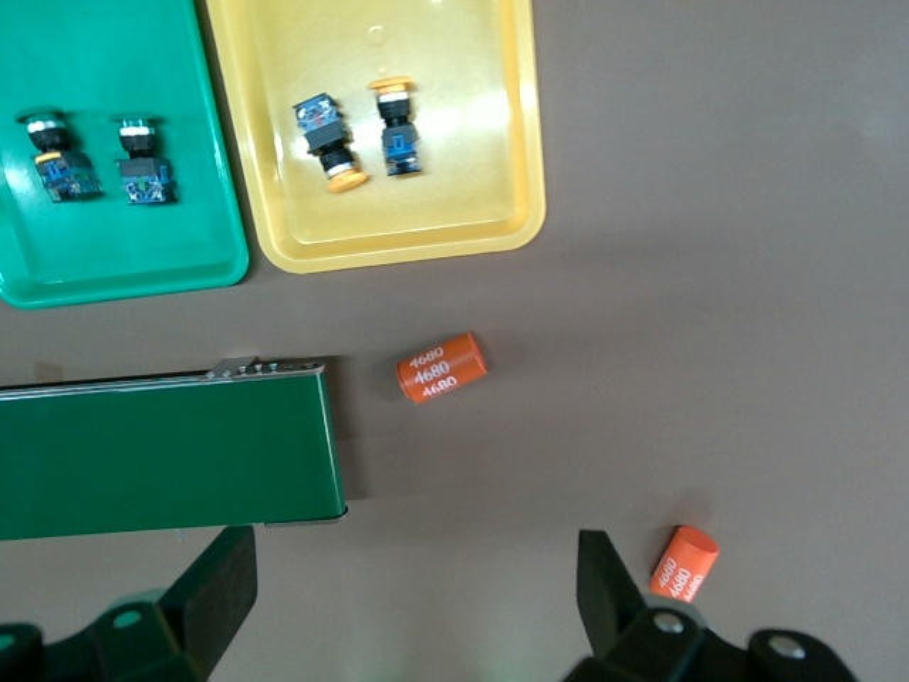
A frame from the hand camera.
Is the orange cylinder at (449, 365)'s width bigger than 0.07 meters? (Y/N) Answer: N
Actual length of the orange cylinder at (449, 365), please. Answer: About 0.08 meters
Estimate the distance from the camera to the yellow tray. Answer: About 0.52 meters
Straight-line distance, the yellow tray at (475, 199) to the orange cylinder at (449, 365)? Answer: About 0.16 meters
